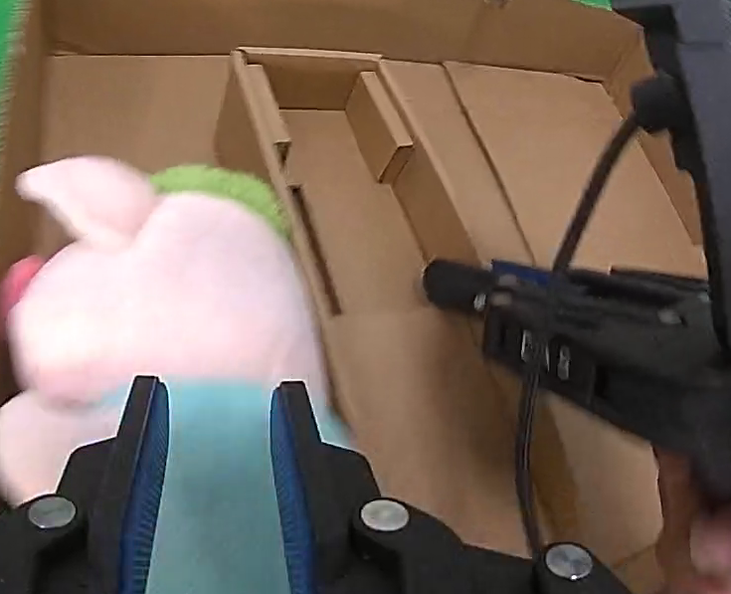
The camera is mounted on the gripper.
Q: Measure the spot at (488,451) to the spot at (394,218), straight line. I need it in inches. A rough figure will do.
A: 4 inches
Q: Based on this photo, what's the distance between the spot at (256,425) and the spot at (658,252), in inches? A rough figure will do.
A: 13 inches
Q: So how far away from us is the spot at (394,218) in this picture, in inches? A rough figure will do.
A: 11 inches
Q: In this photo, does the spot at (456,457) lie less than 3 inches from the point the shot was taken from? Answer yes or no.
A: No
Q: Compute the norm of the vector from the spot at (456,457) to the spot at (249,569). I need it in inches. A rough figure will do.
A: 4 inches
